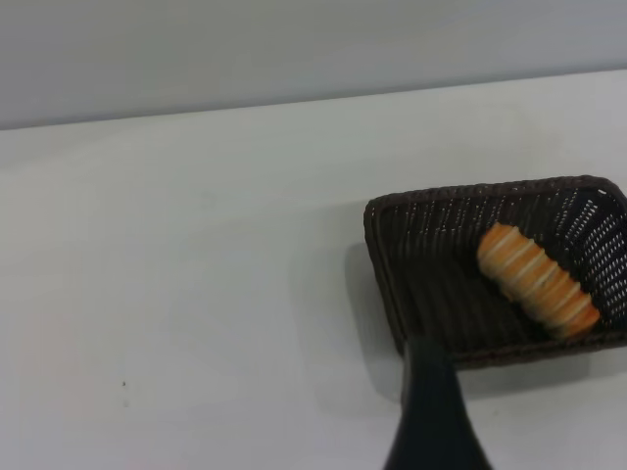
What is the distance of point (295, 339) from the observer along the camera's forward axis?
639mm

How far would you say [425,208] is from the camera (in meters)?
0.65

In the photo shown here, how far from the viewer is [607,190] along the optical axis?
2.186 feet

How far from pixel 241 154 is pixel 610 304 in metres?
0.47

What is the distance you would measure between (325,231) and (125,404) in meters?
0.29

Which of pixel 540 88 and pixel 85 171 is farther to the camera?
pixel 540 88

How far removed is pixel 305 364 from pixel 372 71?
17.28 inches

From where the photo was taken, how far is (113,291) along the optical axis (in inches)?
25.72

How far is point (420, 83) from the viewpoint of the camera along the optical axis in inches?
34.85

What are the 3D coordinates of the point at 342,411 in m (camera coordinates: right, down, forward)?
(0.022, 0.169, 0.598)

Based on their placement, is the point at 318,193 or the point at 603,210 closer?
the point at 603,210

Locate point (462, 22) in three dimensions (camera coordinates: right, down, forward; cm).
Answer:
(18.9, -29.3, 80.3)

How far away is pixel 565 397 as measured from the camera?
0.62m

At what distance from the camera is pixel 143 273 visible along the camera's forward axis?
67.0cm

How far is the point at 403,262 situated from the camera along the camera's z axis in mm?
696

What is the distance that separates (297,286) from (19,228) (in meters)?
0.32

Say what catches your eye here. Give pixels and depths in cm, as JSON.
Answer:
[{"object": "bread", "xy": [536, 282], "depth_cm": 64.1}, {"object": "basket", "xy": [377, 264], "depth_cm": 58.7}]

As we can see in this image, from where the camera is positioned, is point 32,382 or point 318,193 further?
point 318,193
